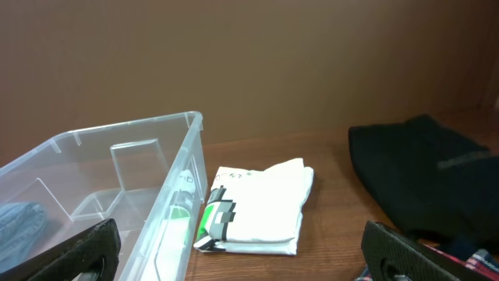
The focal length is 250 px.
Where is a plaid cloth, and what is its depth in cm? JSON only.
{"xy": [480, 262], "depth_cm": 21.9}
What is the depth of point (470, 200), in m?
0.288
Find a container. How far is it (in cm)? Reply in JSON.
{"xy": [120, 171], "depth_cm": 48.2}
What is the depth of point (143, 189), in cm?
48.8
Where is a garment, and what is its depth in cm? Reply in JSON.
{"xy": [250, 225], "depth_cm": 31.7}
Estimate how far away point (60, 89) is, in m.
0.589
